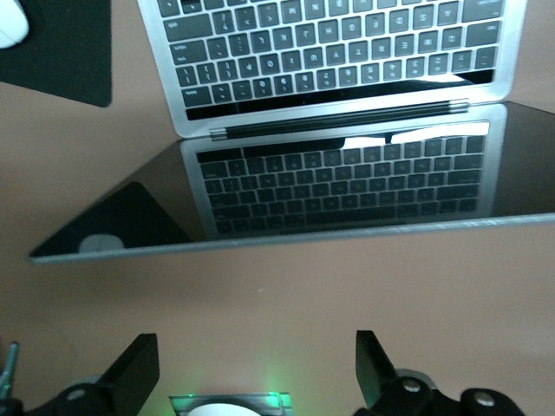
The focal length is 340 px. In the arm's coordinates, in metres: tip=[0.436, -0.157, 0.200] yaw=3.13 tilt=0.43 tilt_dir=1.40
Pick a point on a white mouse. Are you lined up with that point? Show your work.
White mouse: at (14, 25)
Spot straight below the gripper: (283, 174)
Error right in the picture ≈ -0.223 m
Error up in the picture ≈ 0.137 m
Picture right, in the arm's axes = (cos(yaw), sin(yaw)) = (cos(3.13), sin(3.13)) = (-1.000, 0.012)
Picture up, in the arm's axes = (-sin(yaw), cos(yaw)) = (-0.012, -1.000)
Move = error right × picture right + error up × picture up = -0.223 × (-1.000, 0.012) + 0.137 × (-0.012, -1.000) = (0.221, -0.140) m
Goal = tip + move = (0.436, -0.157) + (0.221, -0.140) = (0.657, -0.297) m
Distance to move = √(0.221² + (-0.140)²) = 0.262 m
Lined up (within 0.02 m)? 0.262 ≥ 0.02, so no
